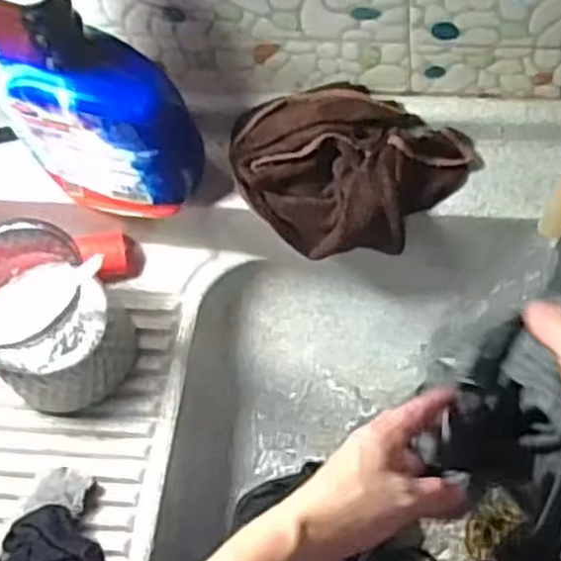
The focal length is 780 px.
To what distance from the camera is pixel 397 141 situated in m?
0.60

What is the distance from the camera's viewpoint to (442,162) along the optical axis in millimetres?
603

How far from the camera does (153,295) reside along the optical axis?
2.299 ft

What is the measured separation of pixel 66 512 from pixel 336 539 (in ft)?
0.74

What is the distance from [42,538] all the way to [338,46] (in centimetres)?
40.4

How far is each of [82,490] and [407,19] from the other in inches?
16.33

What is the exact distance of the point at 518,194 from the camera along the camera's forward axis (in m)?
0.61

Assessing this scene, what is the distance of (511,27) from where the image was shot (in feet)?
1.79

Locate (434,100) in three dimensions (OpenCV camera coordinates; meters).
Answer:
(0.123, -0.141, 0.620)

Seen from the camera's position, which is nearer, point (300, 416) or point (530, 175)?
point (530, 175)

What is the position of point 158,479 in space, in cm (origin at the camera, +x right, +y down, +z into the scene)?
(-9.4, 15.6, 62.2)

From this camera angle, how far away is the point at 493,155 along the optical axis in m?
0.62

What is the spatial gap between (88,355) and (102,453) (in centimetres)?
8.5

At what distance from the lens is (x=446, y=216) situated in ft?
2.03

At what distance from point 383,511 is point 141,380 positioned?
0.936 feet

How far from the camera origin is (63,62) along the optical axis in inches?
20.94

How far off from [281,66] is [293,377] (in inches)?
11.63

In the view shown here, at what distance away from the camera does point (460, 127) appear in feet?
2.05

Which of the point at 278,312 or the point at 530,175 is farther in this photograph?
the point at 278,312

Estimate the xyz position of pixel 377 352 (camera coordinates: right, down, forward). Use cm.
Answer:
(9.5, 7.1, 75.7)
